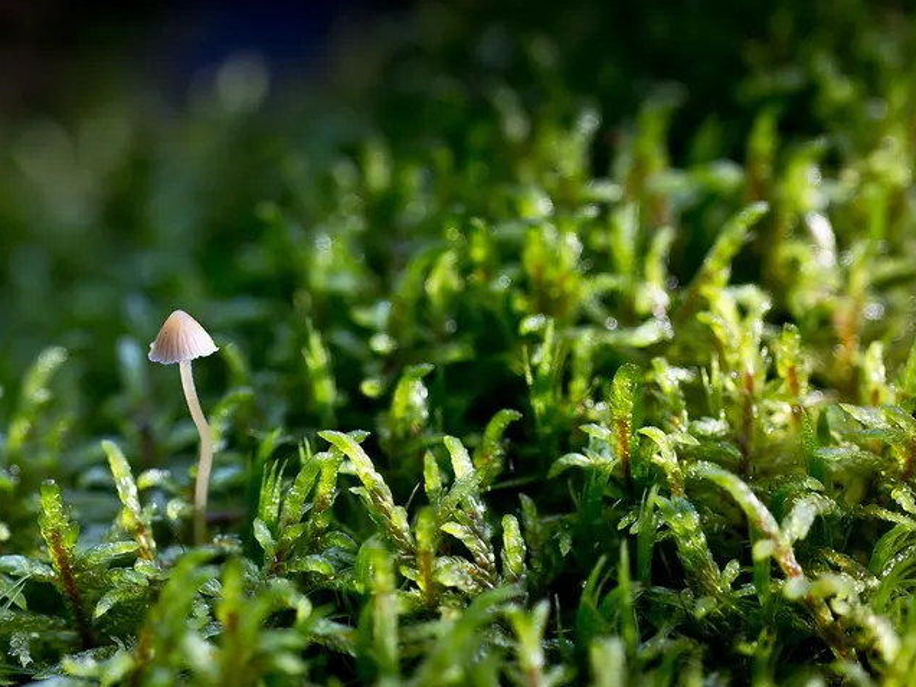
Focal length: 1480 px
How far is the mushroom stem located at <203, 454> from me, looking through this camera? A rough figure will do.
0.14 m
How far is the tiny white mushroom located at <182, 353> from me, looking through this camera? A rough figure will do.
0.14 m
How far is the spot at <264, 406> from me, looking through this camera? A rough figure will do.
0.17 m
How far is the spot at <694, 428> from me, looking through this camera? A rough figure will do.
0.14 m
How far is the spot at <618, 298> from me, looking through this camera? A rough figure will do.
0.17 m
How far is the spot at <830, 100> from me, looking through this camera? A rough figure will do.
0.19 m
